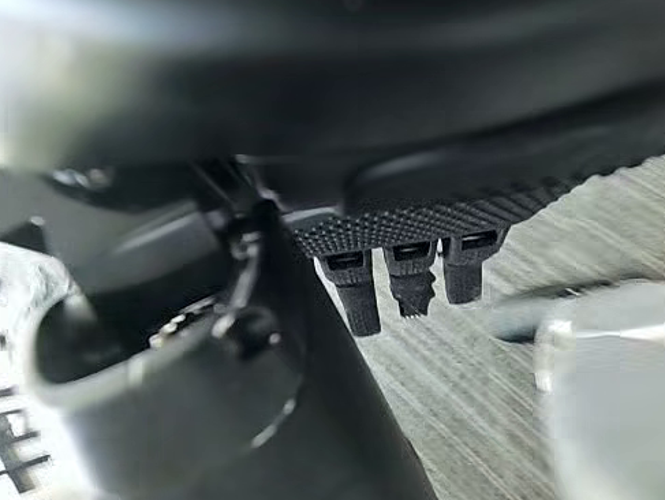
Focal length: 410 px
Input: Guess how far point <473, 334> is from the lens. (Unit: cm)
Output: 58.1 cm
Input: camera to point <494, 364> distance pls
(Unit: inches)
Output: 21.9 in
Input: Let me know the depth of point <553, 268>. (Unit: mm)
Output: 542 mm
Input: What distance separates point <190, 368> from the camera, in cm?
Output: 5.1 cm
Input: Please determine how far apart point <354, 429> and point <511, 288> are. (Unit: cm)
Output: 55.0 cm
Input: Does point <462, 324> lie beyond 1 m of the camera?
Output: no
